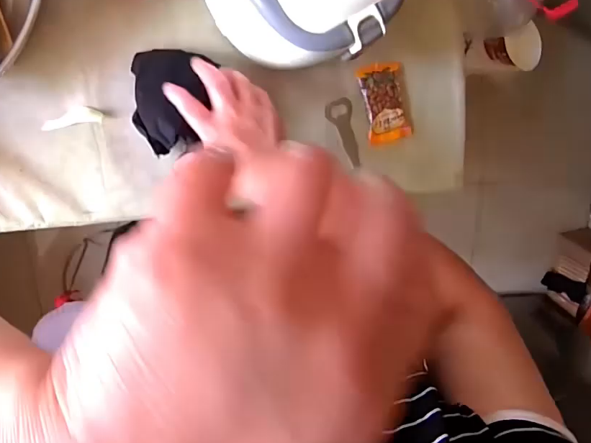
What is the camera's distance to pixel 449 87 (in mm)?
604

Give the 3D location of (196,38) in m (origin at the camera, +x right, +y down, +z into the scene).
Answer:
(-0.110, -0.223, 0.496)

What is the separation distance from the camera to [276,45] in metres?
0.44

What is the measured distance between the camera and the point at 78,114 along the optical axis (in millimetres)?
483

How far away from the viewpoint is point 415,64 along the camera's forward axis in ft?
1.90

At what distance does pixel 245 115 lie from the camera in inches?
16.41

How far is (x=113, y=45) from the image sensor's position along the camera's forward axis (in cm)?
47.3

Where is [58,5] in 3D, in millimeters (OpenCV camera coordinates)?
(-271, -270, 439)

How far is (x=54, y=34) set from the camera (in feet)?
1.47

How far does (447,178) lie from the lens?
0.65 meters

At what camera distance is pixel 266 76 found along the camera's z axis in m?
0.54
